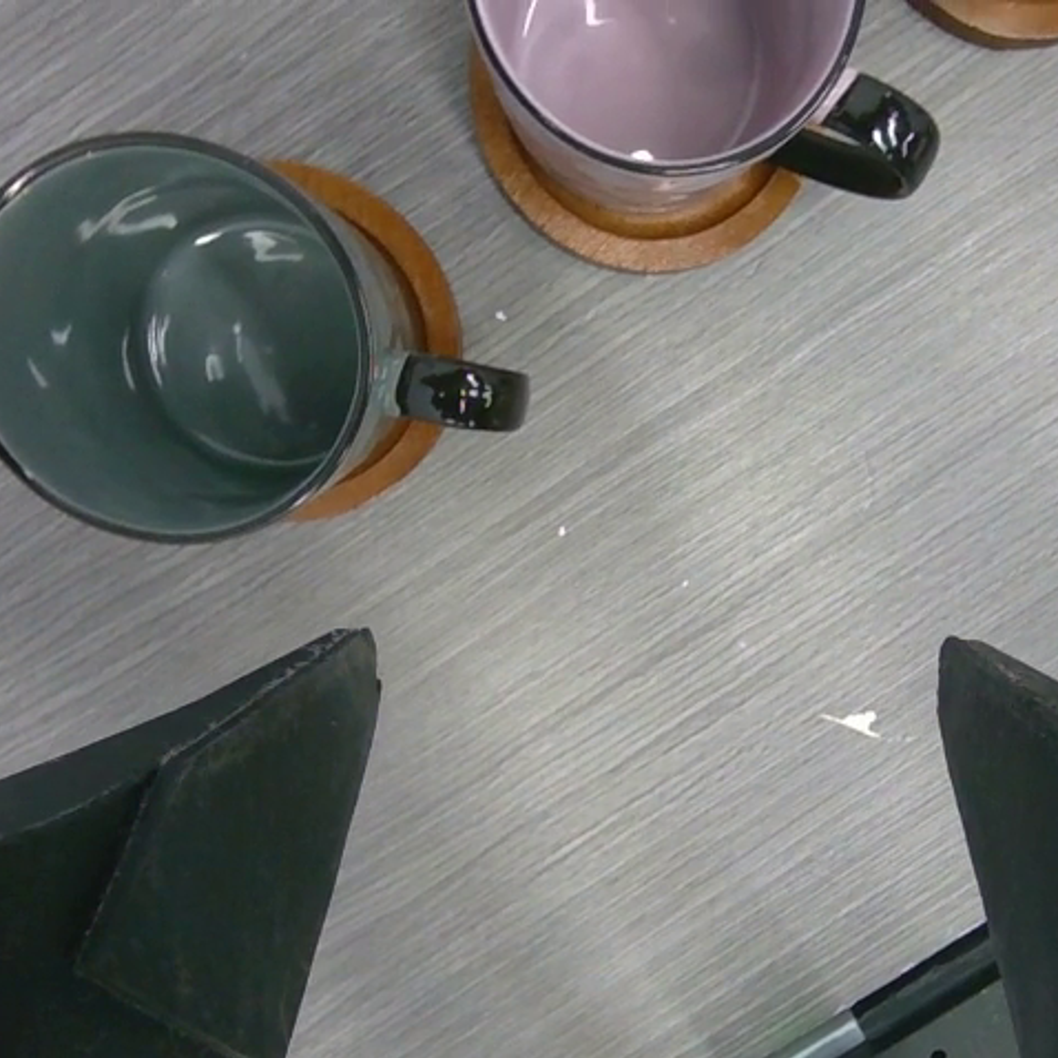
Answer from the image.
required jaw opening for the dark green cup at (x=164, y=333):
0.090 meters
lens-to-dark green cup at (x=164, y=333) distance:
0.283 meters
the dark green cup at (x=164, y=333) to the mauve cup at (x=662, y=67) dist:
0.169 meters
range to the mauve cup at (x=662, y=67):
0.287 meters
